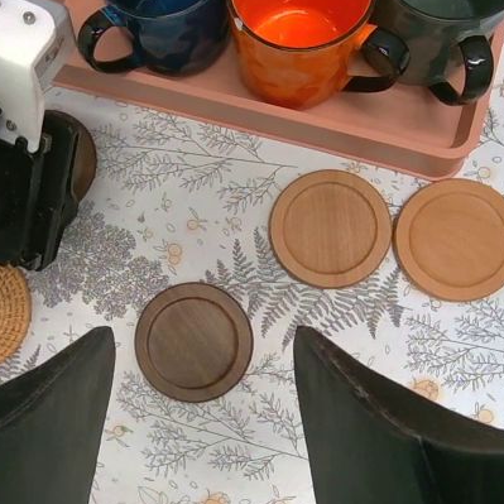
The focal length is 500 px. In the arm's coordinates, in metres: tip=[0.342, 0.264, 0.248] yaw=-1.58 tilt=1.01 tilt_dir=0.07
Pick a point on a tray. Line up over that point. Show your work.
Tray: at (409, 132)
Going straight down, the gripper lands at: (247, 340)
Error right in the image ≈ 0.122 m
Error up in the image ≈ 0.150 m
Image right, in the arm's axes = (cos(yaw), sin(yaw)) = (cos(-1.58), sin(-1.58)) = (-0.009, -1.000)
Image up, in the arm's axes = (-sin(yaw), cos(yaw)) = (1.000, -0.009)
Move = error right * image right + error up * image up = 0.122 * (-0.009, -1.000) + 0.150 * (1.000, -0.009) = (0.149, -0.123) m
Target = tip + move = (0.342, 0.264) + (0.149, -0.123) = (0.491, 0.141) m
Length of the move = sqrt(0.149^2 + (-0.123)^2) = 0.193 m
Lined up before the move (within 0.02 m)? 0.193 >= 0.02, so no
